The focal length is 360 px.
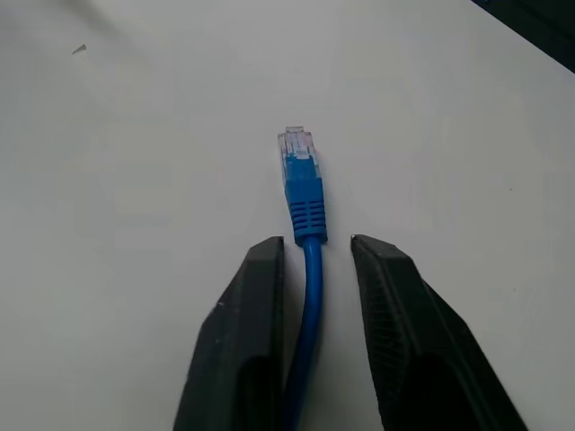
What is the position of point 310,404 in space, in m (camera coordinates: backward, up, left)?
(-0.083, -0.044, -0.006)

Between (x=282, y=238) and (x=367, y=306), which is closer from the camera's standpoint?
(x=367, y=306)

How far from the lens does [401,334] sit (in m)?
0.06

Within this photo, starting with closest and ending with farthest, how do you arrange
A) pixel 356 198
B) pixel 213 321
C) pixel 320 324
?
pixel 213 321, pixel 320 324, pixel 356 198

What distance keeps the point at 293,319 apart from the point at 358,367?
0.066 ft

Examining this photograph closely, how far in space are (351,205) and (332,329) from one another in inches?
1.67

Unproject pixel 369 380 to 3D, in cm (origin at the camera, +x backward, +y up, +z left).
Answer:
(-8.6, -4.0, -2.1)

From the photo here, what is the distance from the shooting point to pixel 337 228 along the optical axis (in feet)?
0.37

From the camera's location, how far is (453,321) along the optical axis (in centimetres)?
6.4

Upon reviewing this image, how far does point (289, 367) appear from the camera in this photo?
86mm

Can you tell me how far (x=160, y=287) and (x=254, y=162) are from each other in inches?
2.04

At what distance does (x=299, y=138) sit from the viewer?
0.12 meters

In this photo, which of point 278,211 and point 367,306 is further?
point 278,211

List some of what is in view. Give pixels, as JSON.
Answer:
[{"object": "blue cable", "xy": [313, 295]}, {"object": "clear plug", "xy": [296, 144]}]

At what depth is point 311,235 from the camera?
104 millimetres

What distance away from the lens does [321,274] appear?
3.88 inches

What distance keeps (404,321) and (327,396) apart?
34mm

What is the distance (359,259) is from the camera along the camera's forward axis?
0.299ft
